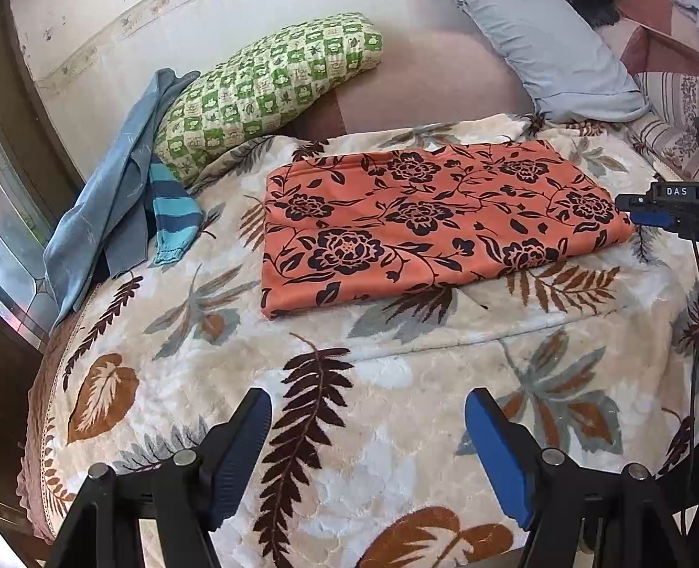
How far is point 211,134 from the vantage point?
1.724ft

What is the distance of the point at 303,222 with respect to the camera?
0.385 meters

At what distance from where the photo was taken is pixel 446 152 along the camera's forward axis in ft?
1.512

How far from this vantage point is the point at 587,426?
194 mm

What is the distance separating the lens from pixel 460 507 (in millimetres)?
186

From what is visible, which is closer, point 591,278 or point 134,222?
point 591,278

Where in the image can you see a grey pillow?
(540, 42)

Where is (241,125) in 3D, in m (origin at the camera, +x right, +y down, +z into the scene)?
(-0.207, -0.305, 0.538)

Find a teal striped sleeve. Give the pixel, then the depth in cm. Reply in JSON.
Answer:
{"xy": [173, 209], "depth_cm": 51.2}

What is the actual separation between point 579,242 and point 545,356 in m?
0.157

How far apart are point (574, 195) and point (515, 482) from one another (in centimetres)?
42.1

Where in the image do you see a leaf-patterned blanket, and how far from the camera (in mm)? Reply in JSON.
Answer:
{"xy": [345, 419], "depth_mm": 244}

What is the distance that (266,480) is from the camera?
218mm

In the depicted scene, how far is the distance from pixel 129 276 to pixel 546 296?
61.3cm

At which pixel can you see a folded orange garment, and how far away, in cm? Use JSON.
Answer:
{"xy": [434, 221], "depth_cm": 34.1}

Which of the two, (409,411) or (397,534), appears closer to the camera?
(397,534)

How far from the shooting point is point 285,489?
213mm

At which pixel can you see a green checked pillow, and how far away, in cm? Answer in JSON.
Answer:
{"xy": [261, 88], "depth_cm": 51.7}

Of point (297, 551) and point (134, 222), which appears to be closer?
point (297, 551)

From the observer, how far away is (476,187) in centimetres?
39.2

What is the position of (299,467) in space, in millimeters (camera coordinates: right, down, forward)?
(-41, 143, 222)

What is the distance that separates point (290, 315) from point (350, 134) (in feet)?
1.405
